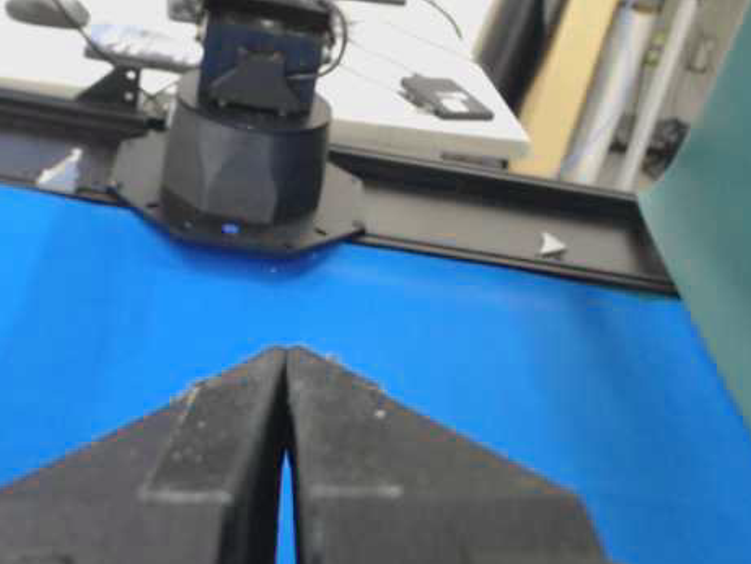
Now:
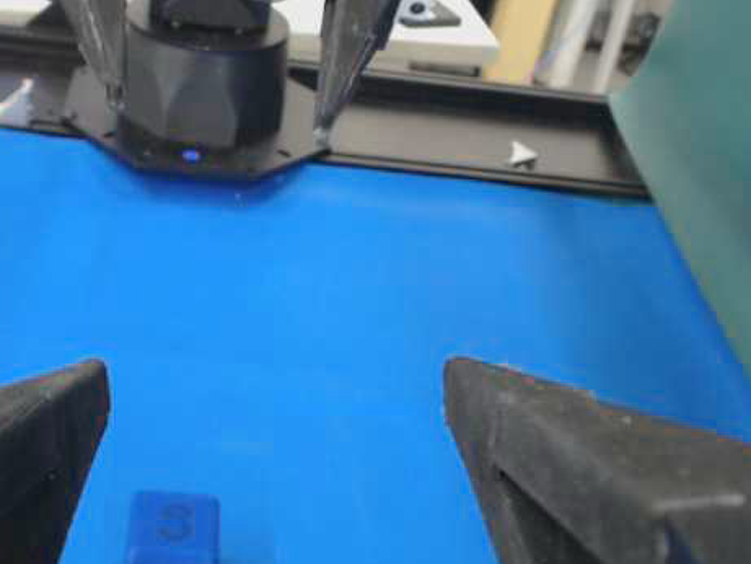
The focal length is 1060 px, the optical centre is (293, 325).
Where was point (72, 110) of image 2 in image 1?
[117, 180]
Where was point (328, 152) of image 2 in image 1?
[363, 233]
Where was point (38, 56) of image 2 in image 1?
[86, 128]
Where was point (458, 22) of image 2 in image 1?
[490, 116]
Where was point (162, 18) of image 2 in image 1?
[209, 97]
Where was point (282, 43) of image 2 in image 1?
[324, 126]
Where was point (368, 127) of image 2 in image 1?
[402, 212]
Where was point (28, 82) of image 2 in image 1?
[76, 152]
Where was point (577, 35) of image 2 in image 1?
[602, 136]
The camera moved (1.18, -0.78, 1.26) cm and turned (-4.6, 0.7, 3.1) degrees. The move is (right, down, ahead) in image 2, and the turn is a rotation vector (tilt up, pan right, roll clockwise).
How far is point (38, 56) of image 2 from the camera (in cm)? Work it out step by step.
Match in image 1: (86, 128)
Lens distortion: small
Corrected for the turn = (86, 128) rotated by (4.6, -0.7, -3.1) degrees = (56, 50)
Disparity in x = 56 − 38 = 18 px
Pixels from centre = 56 − 293 = -237 px
Depth = (focal length × move right − pixels from centre × move ahead) ÷ disparity = (1060 × 1.18 − (-237) × 1.26) ÷ 18 = (1250.8 − (-298.62)) ÷ 18 = 1549.42 ÷ 18 = 86.1 cm
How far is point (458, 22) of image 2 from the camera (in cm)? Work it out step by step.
Match in image 1: (490, 116)
Lens distortion: small
Corrected for the turn = (490, 116) rotated by (4.6, -0.7, -3.1) degrees = (466, 16)
Disparity in x = 466 − 458 = 8 px, too small to triangulate
Estimated depth ≈ 111.6 cm
